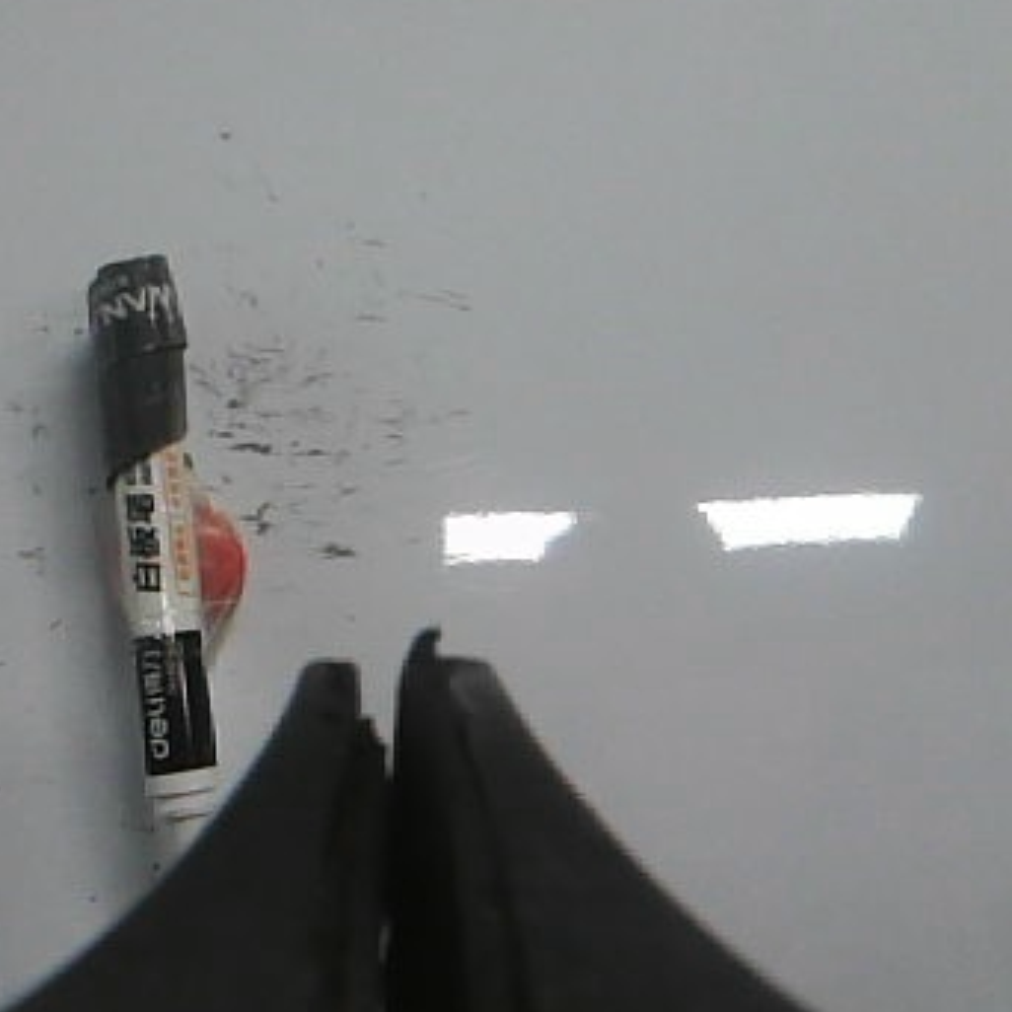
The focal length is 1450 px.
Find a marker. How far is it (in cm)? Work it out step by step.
Position in the image: (137, 321)
Edges: (120, 561), (197, 553)
Apparent size = sqrt((197 - 120)^2 + (561 - 553)^2) = 77 px
Actual size ≈ 1.6 cm
Distance from the camera = focal length * actual size / apparent size = 1450 * 1.6 / 77 = 30.1 cm
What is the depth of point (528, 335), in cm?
33.8
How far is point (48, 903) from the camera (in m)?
0.317
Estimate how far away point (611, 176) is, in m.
0.344
